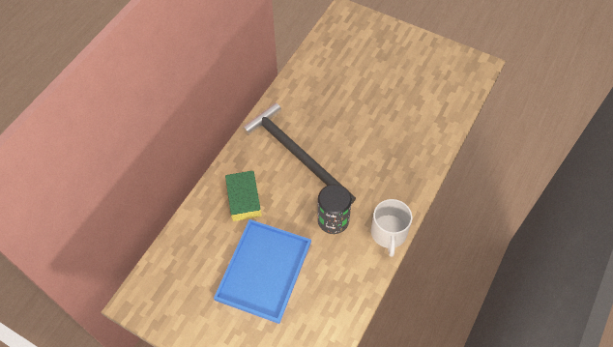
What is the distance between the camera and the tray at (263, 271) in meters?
1.38 meters
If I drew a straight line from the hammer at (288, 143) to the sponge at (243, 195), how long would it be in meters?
0.18 meters
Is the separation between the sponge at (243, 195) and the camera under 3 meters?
Yes
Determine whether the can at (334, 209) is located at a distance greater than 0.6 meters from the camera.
Yes
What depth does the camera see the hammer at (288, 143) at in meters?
1.52 meters
